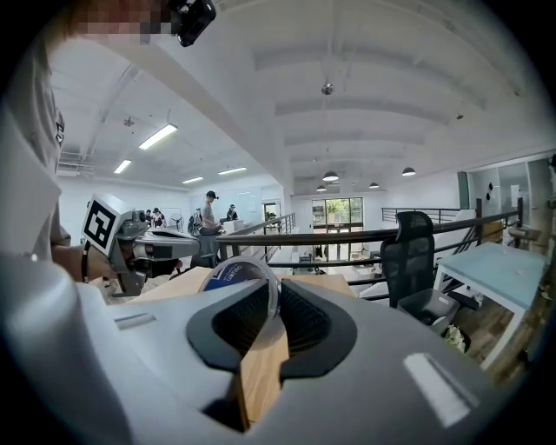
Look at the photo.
The point at 213,134 has a depth from the camera of 3.4 m.
From the viewpoint of this photo, the point at 215,182 is 6.1 m away.
The point at 383,297 lies at roughly 0.8 m from the camera.
The range from the camera to the point at 272,121 is 3.0 m.
The z-distance from the camera to the point at 240,161 is 5.6 m.
The segment joining the point at 296,125 and the point at 213,134 has a length of 2.6 m.
